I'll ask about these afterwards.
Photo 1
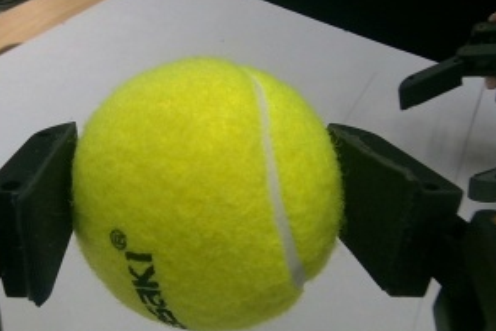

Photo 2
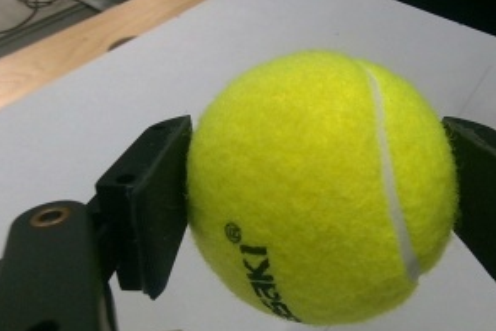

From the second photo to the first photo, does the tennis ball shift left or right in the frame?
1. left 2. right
1
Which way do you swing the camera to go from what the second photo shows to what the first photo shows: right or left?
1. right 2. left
1
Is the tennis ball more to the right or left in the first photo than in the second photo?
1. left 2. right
1
